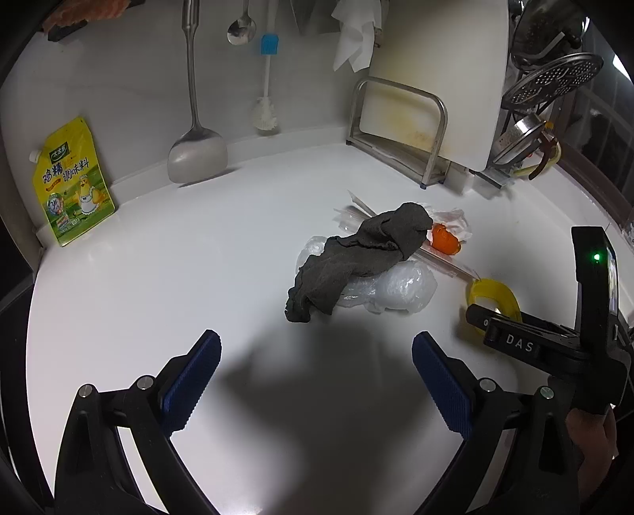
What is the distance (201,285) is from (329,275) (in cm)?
13.1

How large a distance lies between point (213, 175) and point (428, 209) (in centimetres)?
32.9

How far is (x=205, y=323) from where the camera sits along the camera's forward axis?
0.188 metres

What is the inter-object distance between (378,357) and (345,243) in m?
0.115

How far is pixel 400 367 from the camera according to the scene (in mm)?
177

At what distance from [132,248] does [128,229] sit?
1.99 inches

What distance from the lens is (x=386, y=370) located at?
0.174 metres

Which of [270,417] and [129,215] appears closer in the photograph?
[270,417]

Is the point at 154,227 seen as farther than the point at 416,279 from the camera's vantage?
Yes

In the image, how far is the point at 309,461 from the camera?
124mm

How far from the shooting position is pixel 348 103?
1.437 feet

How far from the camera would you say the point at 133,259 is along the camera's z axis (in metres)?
0.225

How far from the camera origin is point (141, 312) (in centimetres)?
18.4

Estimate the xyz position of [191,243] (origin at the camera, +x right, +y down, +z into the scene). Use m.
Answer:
(-0.142, -0.024, 0.249)

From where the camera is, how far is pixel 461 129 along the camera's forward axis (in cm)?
28.5

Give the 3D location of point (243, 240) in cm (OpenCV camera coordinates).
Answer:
(-8.0, -2.7, 25.9)

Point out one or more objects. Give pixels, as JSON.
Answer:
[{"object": "sock", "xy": [356, 257]}]

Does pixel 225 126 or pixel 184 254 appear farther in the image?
pixel 225 126
